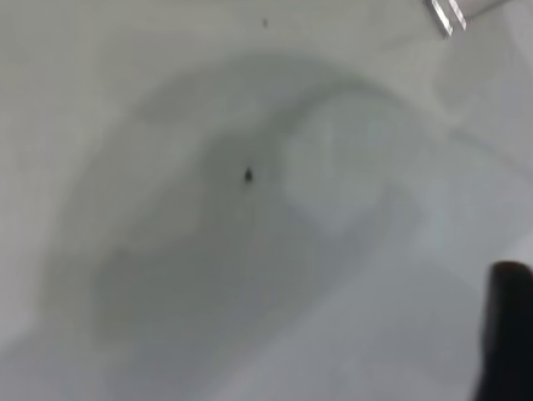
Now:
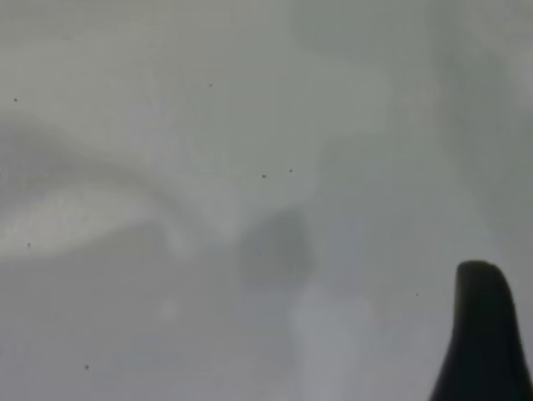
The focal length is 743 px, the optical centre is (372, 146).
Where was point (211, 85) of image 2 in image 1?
out of view
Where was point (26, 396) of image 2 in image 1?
out of view
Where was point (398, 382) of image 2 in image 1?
out of view
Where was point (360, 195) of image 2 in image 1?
out of view
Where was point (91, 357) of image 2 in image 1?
out of view
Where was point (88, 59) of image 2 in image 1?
out of view
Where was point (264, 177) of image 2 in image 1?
out of view
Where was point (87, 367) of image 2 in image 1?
out of view
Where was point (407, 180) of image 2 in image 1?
out of view
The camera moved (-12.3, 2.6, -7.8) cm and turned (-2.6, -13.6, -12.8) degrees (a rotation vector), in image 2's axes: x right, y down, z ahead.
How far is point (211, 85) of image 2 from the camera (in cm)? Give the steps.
Match in image 1: out of view, so can't triangulate
Estimated depth ≈ 23.6 cm
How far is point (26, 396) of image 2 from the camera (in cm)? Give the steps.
Match in image 1: out of view, so can't triangulate
Estimated depth ≈ 20.7 cm
